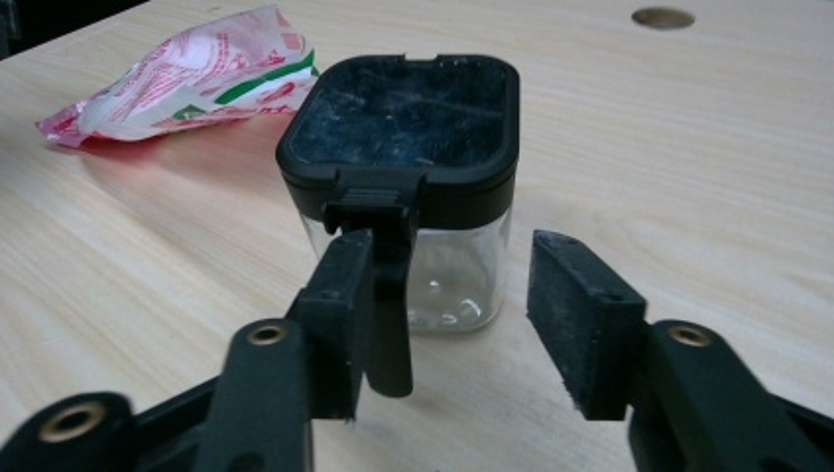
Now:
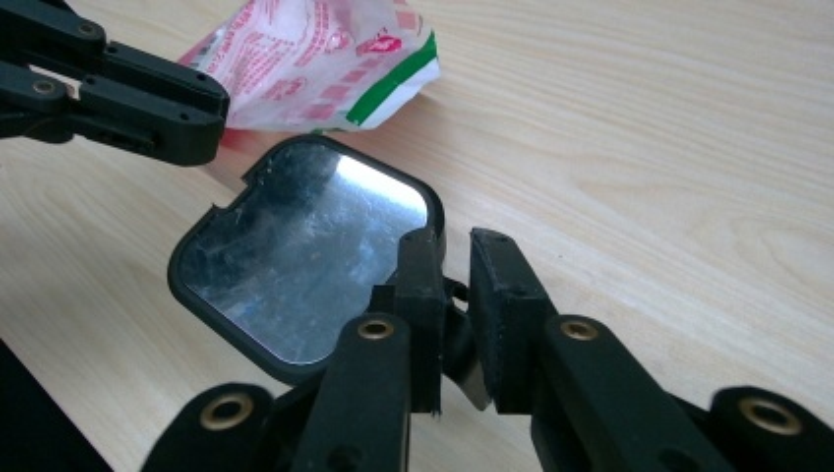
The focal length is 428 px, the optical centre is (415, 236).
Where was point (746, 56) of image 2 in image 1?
[613, 86]
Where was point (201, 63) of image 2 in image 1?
[111, 90]
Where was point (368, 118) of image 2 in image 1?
[230, 106]
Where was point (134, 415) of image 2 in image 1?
out of view
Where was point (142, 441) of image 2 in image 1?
out of view
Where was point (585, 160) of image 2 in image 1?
hidden
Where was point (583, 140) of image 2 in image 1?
hidden
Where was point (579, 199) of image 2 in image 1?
hidden
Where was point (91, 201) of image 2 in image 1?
out of view
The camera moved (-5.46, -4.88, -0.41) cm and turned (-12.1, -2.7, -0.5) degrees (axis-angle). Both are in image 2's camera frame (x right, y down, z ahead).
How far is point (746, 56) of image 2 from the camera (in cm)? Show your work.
In image 1: (613, 86)
Lens distortion: small
Without the rotation = (613, 86) rotated by (12.1, 2.7, 0.5) degrees = (663, -29)
Parallax in y = -29 - 56 = -85 px
Pixels from centre = -29 - 236 = -265 px
Depth = (focal length * move down - pixels from centre * move ahead) / parallax = (428 * (-4.88) - (-265) * (-0.41)) / (-85) = (-2088.64 - 108.65) / (-85) = -2197.29 / (-85) = 25.9 cm
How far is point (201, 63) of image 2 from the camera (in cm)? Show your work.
In image 1: (111, 90)
Lens distortion: small
Without the rotation = (111, 90) rotated by (12.1, 2.7, 0.5) degrees = (114, -16)
Parallax in x = 114 - 201 = -87 px
Pixels from centre = 114 - 415 = -301 px
Depth = (focal length * move right - pixels from centre * move ahead) / parallax = (428 * (-5.46) - (-301) * (-0.41)) / (-87) = (-2336.88 - 123.41) / (-87) = -2460.29 / (-87) = 28.3 cm
